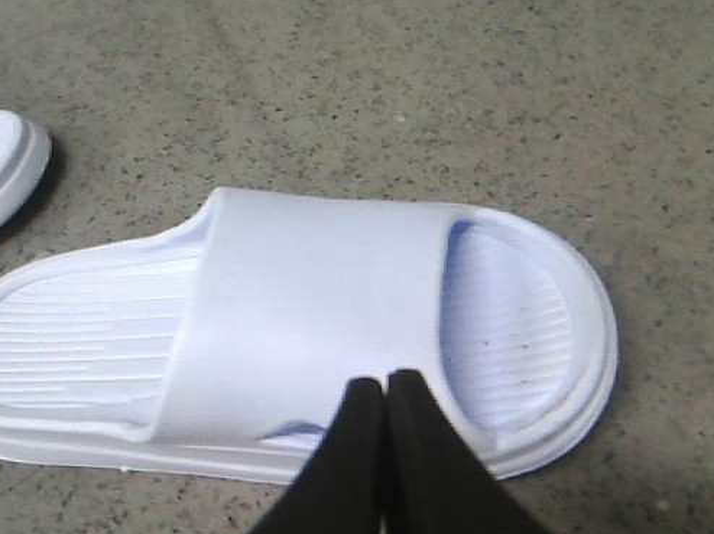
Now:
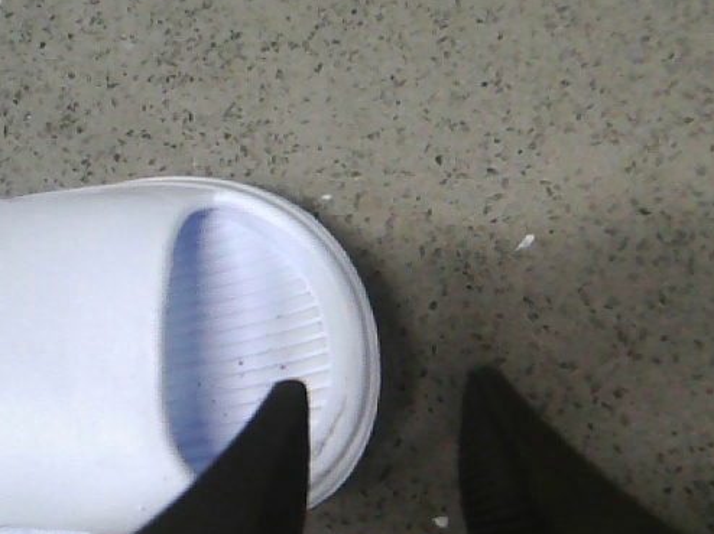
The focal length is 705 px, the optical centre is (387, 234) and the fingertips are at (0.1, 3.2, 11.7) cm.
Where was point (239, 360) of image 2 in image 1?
[485, 341]
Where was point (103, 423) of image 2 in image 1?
[392, 348]
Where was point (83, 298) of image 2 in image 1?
[382, 261]
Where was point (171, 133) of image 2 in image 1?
[430, 180]
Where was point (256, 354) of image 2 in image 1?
[500, 337]
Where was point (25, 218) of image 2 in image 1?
[339, 208]
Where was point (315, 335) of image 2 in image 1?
[556, 321]
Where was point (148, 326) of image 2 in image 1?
[431, 284]
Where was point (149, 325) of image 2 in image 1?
[432, 283]
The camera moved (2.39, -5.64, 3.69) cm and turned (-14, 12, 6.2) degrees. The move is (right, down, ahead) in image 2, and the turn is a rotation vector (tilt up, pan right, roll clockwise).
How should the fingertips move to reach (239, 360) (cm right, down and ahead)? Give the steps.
Same point in image 1: (485, 341)
Lens distortion: small
Without the rotation = (485, 341) rotated by (14, -12, -6.2) degrees = (338, 164)
Parallax in y = 164 - 360 = -196 px
Pixels from centre = 164 - 234 = -70 px
Depth = (focal length * move down - pixels from centre * move ahead) / parallax = (705 * (-5.64) - (-70) * 3.69) / (-196) = (-3976.2 - (-258.3)) / (-196) = -3717.9 / (-196) = 19.0 cm
Right of the camera = (x - centre x) * depth / focal length = (239 - 387) * 19.0 / 705 = -4.0 cm
Down from the camera = (y - centre y) * depth / focal length = (360 - 234) * 19.0 / 705 = 3.4 cm
Offset = (right, down, depth) - fingertips = (-4.0, 3.4, 19.0) - (0.1, 3.2, 11.7) = (-4.1, 0.2, 7.3) cm
If I closed now, would that point be between the fingertips? no
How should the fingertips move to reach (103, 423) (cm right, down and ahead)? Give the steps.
Same point in image 1: (392, 348)
Lens distortion: small
Without the rotation = (392, 348) rotated by (14, -12, -6.2) degrees = (246, 182)
Parallax in y = 182 - 423 = -241 px
Pixels from centre = 182 - 234 = -52 px
Depth = (focal length * move down - pixels from centre * move ahead) / parallax = (705 * (-5.64) - (-52) * 3.69) / (-241) = (-3976.2 - (-191.88)) / (-241) = -3784.32 / (-241) = 15.7 cm
Right of the camera = (x - centre x) * depth / focal length = (103 - 387) * 15.7 / 705 = -6.3 cm
Down from the camera = (y - centre y) * depth / focal length = (423 - 234) * 15.7 / 705 = 4.2 cm
Offset = (right, down, depth) - fingertips = (-6.3, 4.2, 15.7) - (0.1, 3.2, 11.7) = (-6.4, 1.0, 4.0) cm
If I closed now, would that point be between the fingertips? no
